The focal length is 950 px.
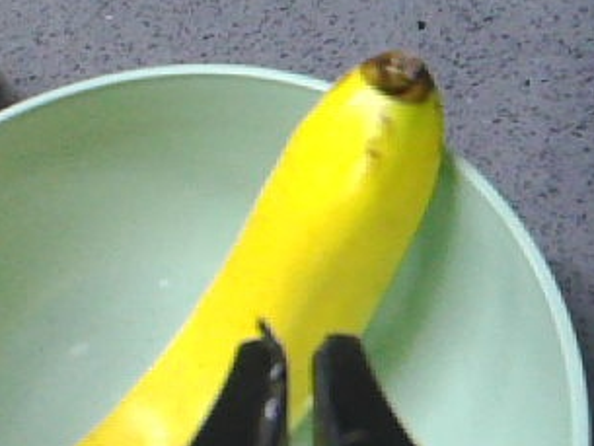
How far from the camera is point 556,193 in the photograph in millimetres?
348

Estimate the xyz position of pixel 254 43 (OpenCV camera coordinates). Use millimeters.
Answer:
(-19, -77, 406)

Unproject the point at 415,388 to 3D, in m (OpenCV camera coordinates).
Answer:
(0.034, 0.047, 0.275)

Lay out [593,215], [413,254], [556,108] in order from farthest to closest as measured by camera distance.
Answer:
[556,108] > [593,215] > [413,254]

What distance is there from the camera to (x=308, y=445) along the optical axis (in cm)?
10.3

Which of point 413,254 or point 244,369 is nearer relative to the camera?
point 244,369

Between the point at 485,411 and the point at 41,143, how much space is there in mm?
144

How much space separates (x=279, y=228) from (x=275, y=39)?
183 mm

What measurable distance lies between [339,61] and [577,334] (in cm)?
14.9

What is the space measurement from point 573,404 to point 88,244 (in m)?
0.156

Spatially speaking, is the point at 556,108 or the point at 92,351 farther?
the point at 556,108

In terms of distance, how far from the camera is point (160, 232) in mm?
300

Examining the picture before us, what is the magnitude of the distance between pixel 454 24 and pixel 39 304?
21.1 cm

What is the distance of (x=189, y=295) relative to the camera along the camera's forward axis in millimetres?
308

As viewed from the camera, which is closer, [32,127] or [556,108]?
[32,127]

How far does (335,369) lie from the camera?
0.104 metres

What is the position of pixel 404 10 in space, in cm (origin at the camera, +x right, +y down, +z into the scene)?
(4.7, -9.2, 40.9)

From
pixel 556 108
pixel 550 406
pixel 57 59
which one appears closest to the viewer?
pixel 550 406

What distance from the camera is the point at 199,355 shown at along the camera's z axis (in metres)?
0.255

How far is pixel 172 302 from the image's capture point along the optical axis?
1.011ft

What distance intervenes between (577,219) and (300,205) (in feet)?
0.468

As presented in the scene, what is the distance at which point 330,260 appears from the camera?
0.779 feet

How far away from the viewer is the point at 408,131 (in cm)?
23.0
